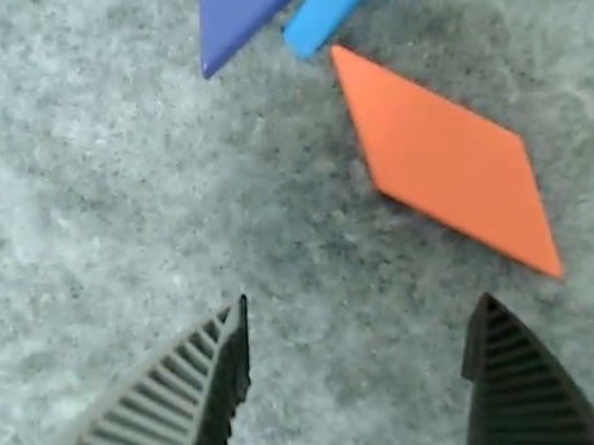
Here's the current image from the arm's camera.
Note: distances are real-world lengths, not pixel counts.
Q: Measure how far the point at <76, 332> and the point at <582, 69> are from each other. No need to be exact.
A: 14 cm
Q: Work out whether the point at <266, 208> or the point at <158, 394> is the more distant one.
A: The point at <266, 208>
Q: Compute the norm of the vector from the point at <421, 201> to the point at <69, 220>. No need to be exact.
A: 9 cm
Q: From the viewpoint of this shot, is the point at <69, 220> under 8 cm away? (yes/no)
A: No
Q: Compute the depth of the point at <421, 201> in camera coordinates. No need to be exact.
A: 14 cm
